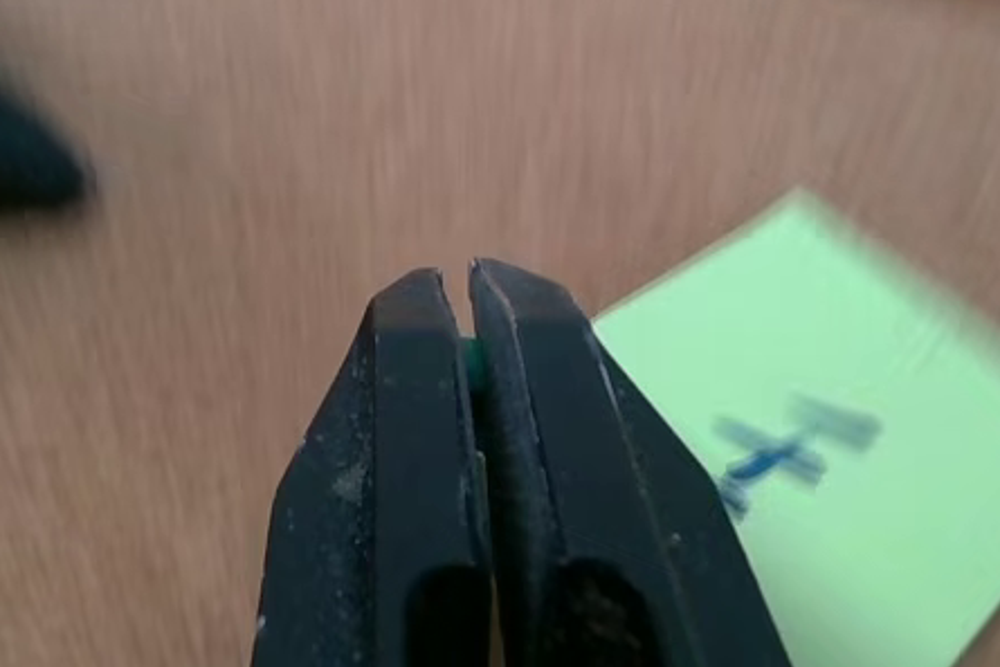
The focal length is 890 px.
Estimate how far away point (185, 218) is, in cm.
15.5
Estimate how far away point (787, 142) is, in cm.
15.5
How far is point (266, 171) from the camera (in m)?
0.162
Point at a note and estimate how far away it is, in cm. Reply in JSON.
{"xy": [895, 454], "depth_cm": 10.9}
